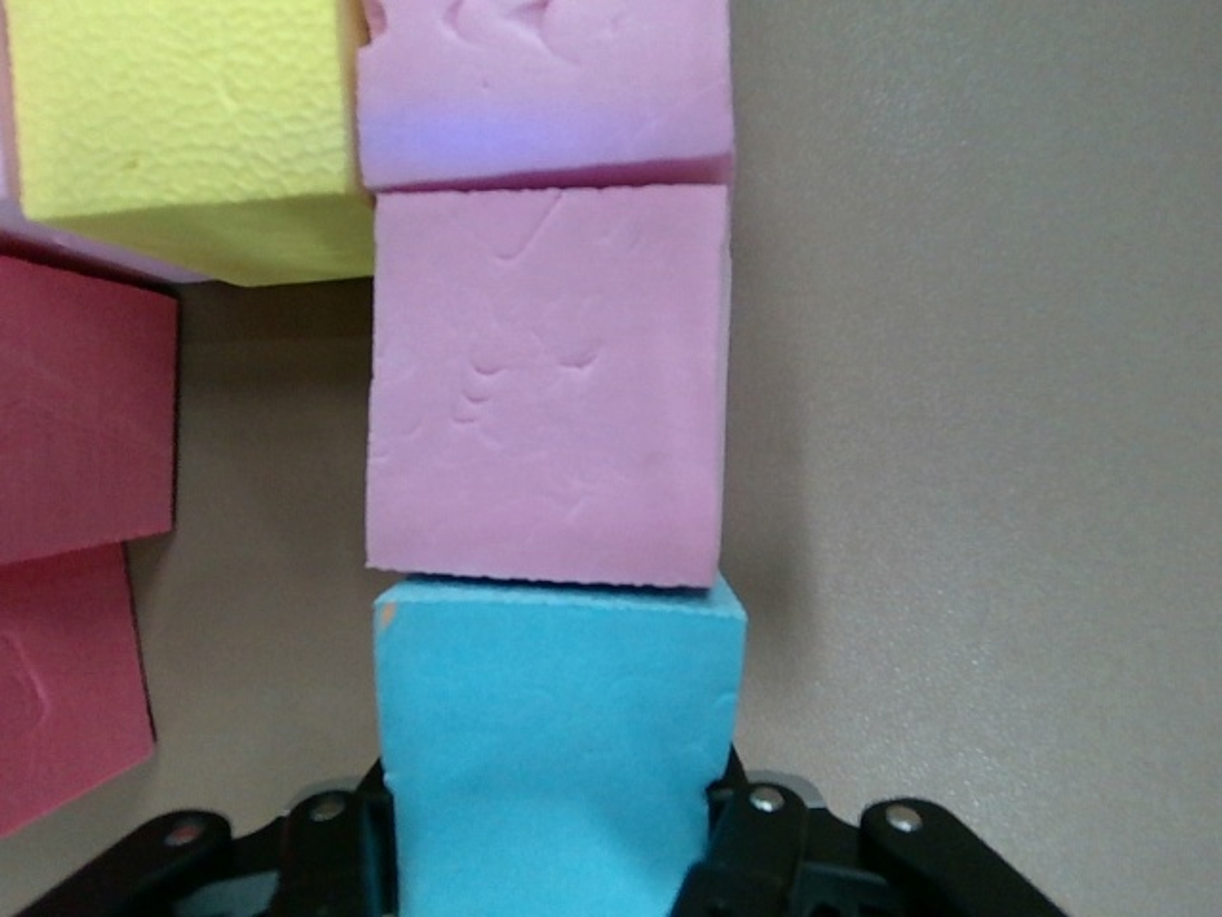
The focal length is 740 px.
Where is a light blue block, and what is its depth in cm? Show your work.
Location: (558, 717)
Opposite edges: (382, 746), (728, 746)
Size in pixels = 728 - 382 = 346 px
True size ≈ 5.5 cm
Depth = focal length × true size / size in pixels = 740 × 5.5 / 346 = 11.8 cm
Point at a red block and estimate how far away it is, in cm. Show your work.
Location: (86, 344)
Opposite edges: (88, 277), (88, 545)
Size in pixels = 545 - 277 = 268 px
True size ≈ 5.9 cm
Depth = focal length × true size / size in pixels = 740 × 5.9 / 268 = 16.3 cm
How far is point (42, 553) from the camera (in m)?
0.151
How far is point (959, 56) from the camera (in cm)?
16.2
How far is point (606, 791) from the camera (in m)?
0.117
